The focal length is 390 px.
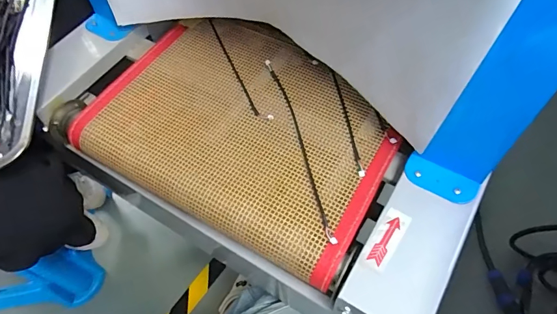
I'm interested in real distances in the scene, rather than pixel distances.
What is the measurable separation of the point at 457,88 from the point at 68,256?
910 mm

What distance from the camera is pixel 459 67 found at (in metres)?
0.343

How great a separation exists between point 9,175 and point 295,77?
1.309 feet

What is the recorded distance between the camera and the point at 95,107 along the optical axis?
0.540 metres

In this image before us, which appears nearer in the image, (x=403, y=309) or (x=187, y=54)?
(x=403, y=309)

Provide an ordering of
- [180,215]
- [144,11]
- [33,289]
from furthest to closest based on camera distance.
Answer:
1. [33,289]
2. [144,11]
3. [180,215]

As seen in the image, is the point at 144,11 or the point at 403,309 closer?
the point at 403,309

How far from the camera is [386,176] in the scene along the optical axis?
47.7 cm

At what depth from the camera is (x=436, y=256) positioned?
395 mm

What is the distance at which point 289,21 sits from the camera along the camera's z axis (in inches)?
19.99

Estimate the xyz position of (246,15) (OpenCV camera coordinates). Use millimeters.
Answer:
(-44, -195, 544)

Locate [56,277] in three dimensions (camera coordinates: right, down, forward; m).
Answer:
(-0.522, 0.284, 0.922)

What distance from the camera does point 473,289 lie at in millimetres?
1006

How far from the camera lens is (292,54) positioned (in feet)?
1.915

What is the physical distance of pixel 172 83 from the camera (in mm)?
563

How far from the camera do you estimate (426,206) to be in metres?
0.431

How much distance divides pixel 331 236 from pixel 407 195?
100 mm

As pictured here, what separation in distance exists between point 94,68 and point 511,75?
1.755 feet

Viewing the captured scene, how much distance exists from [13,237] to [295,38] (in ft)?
1.517

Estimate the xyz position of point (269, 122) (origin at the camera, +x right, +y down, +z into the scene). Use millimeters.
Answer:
(-12, -46, 514)

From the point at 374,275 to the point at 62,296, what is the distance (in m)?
0.870

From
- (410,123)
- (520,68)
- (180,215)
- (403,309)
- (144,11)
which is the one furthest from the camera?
(144,11)

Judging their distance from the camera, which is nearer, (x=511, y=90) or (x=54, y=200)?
(x=511, y=90)
